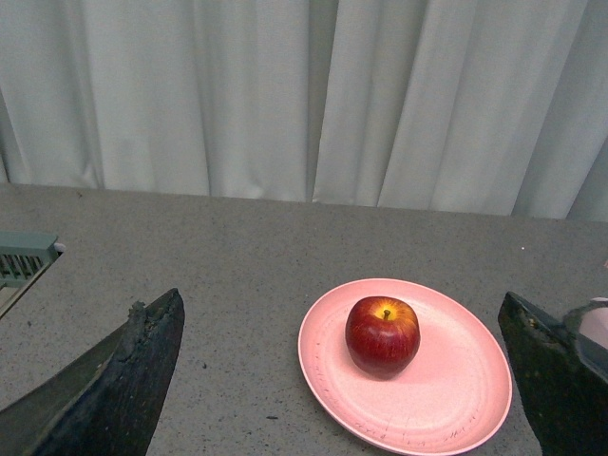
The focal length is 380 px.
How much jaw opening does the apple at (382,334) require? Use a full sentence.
Side to side, the width of the apple at (382,334) is about 3.0 inches.

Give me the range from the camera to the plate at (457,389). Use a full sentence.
Looking through the camera, the plate at (457,389) is about 15.6 inches away.

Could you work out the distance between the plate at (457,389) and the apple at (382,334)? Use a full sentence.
The distance from the plate at (457,389) to the apple at (382,334) is 4.3 inches.

